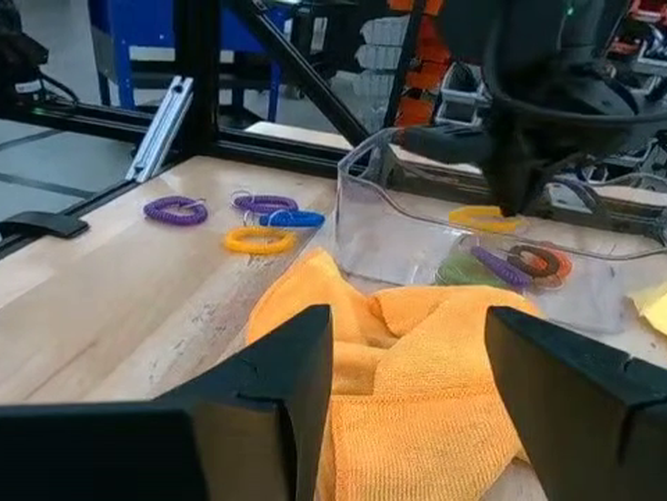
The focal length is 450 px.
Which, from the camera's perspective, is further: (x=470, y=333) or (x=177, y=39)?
(x=177, y=39)

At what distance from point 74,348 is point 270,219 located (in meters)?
0.20

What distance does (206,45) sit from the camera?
49.0cm

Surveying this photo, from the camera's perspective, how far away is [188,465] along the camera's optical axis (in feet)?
0.12

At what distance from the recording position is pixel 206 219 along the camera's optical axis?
0.44 metres

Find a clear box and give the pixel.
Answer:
[374,238]

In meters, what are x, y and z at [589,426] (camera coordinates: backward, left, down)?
(-0.063, -0.037, 0.026)

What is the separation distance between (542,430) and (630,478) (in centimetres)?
2.2

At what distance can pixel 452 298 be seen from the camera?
289mm

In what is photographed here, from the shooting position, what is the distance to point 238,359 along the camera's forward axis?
0.07 m

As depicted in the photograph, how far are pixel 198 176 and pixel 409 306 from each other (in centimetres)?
31.9

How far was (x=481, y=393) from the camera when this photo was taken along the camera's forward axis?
25.1 centimetres

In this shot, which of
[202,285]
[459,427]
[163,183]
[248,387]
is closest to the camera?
[248,387]

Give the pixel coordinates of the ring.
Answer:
(485, 220)

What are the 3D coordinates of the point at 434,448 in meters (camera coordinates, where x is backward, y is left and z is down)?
(-0.230, -0.053, 0.103)

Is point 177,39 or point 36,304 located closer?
point 36,304

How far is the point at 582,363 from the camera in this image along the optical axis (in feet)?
0.22

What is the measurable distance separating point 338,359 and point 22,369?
18.2 centimetres

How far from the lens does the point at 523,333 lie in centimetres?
8.2
